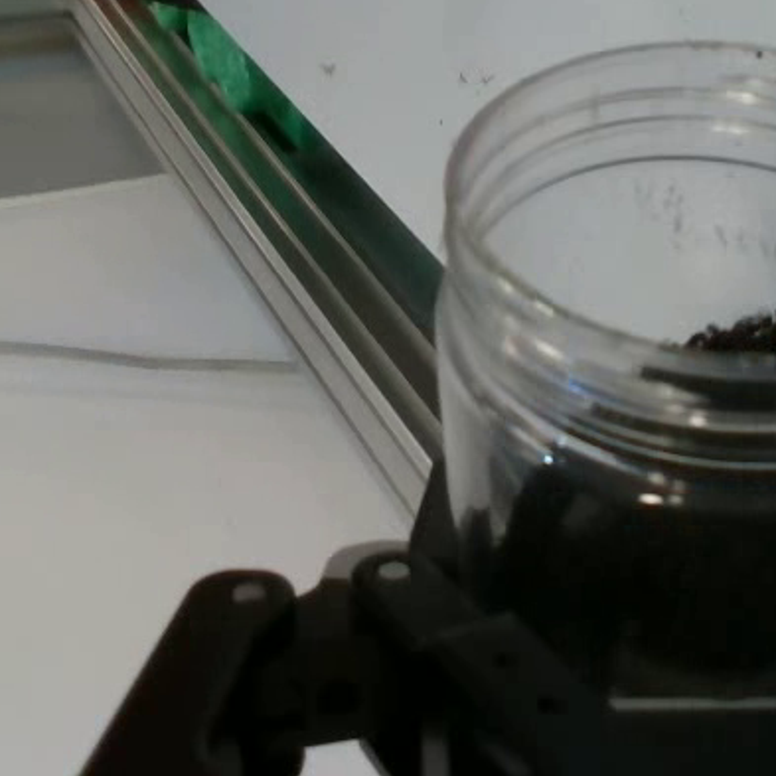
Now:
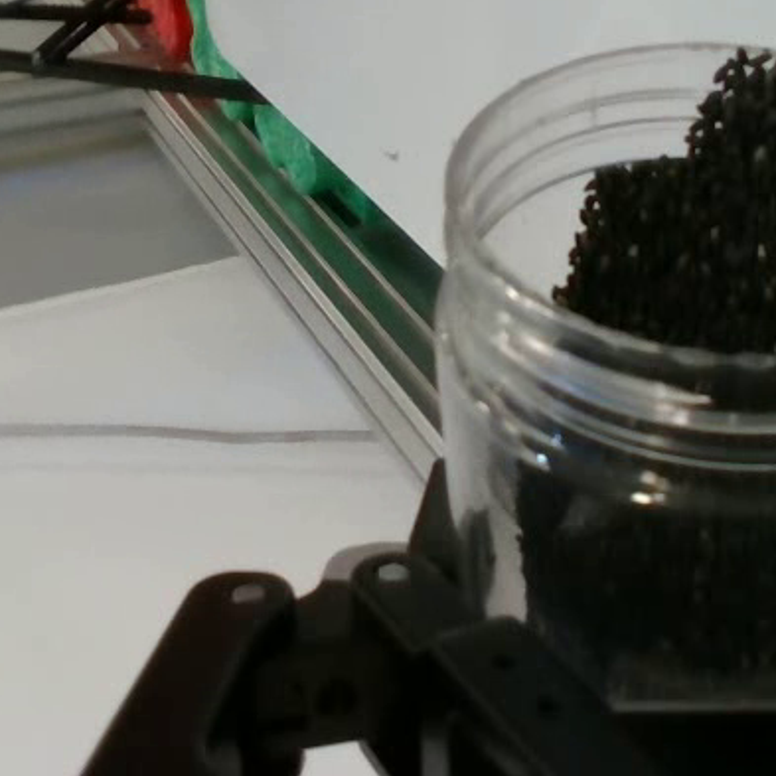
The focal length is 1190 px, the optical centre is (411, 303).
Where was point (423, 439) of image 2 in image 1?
[350, 376]
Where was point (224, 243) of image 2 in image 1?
[149, 159]
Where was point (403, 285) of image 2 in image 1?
[340, 218]
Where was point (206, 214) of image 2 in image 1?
[132, 125]
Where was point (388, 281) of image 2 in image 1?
[321, 209]
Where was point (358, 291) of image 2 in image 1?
[289, 217]
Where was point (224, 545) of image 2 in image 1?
[133, 476]
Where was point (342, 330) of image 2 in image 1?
[270, 258]
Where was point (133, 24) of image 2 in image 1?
out of view
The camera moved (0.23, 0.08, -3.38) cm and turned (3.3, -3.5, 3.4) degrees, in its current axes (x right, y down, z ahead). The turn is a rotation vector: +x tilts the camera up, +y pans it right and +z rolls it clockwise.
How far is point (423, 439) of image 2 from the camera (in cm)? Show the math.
Same point in image 1: (350, 376)
Lens distortion: small
Without the rotation = (350, 376) rotated by (-3.3, 3.5, -3.4) degrees = (429, 446)
Shift in y = 446 - 439 = 7 px, too small to triangulate
Estimated depth ≈ 71.7 cm
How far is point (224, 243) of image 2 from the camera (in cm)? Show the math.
Same point in image 1: (149, 159)
Lens distortion: small
Without the rotation = (149, 159) rotated by (-3.3, 3.5, -3.4) degrees = (219, 243)
Shift in x = 219 - 224 = -5 px, too small to triangulate
Estimated depth ≈ 101.4 cm
